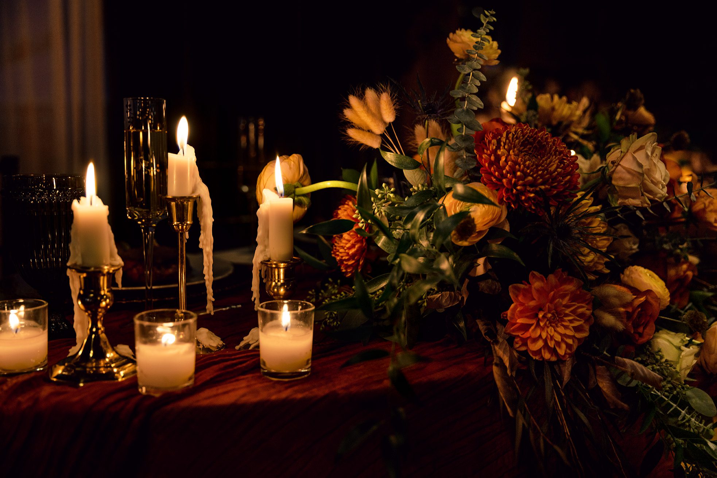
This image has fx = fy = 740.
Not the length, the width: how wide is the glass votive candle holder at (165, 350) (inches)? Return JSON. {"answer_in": 2}
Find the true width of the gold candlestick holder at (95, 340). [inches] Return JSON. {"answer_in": 3}
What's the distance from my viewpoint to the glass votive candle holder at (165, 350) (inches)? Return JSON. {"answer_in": 23}
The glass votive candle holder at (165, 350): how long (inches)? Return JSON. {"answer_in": 3}
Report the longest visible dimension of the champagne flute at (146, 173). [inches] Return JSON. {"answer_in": 8}
